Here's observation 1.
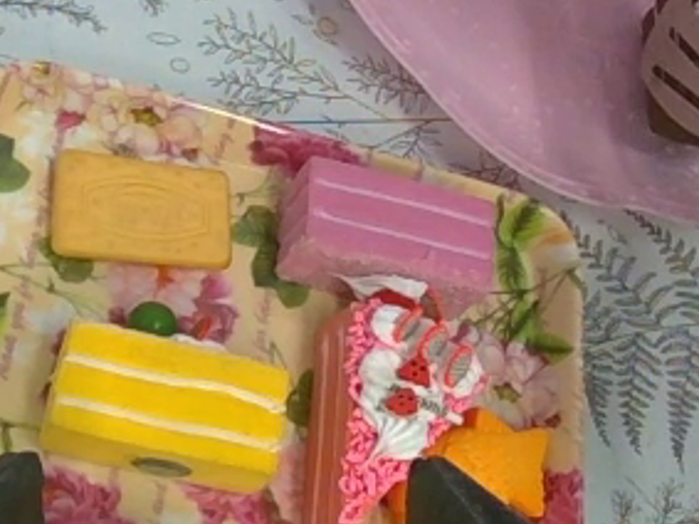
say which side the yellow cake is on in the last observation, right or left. left
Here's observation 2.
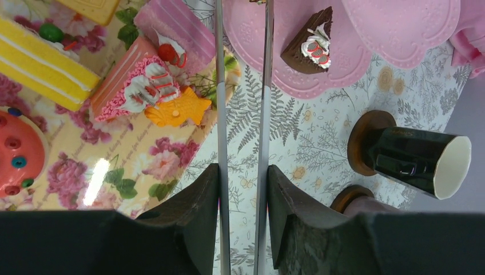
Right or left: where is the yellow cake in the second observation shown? left
